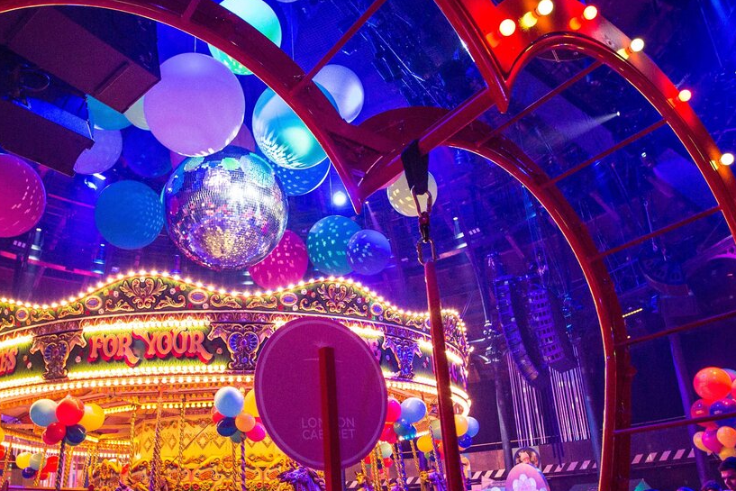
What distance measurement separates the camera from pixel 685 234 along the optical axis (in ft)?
47.4

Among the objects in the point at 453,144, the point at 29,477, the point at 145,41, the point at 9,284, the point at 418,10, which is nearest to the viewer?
the point at 453,144

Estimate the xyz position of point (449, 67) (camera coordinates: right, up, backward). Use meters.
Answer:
(1.02, 2.28, -8.29)

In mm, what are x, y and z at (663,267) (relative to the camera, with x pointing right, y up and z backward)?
(5745, -499, -12338)

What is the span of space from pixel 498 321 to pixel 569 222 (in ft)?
39.6

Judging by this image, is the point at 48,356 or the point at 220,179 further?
the point at 48,356

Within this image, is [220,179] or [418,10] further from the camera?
[418,10]

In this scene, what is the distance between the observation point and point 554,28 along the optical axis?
2.09 meters

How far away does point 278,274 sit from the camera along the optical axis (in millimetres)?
9393

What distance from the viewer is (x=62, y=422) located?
822 cm

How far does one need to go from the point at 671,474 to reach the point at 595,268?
18.6 m

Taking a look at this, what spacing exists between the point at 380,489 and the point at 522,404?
12.6 metres

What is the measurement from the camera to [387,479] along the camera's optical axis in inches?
410

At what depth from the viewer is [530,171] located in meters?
2.74

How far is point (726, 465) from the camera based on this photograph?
210 inches

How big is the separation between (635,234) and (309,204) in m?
8.14

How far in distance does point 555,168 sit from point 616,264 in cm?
393

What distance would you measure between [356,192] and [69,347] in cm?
772

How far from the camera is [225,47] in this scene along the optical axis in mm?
1986

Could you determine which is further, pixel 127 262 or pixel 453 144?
pixel 127 262

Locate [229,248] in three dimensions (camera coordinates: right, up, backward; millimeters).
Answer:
(-1523, -48, -6453)

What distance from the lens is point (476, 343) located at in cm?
2138

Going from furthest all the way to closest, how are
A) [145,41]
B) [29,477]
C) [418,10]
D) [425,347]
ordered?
1. [29,477]
2. [425,347]
3. [418,10]
4. [145,41]
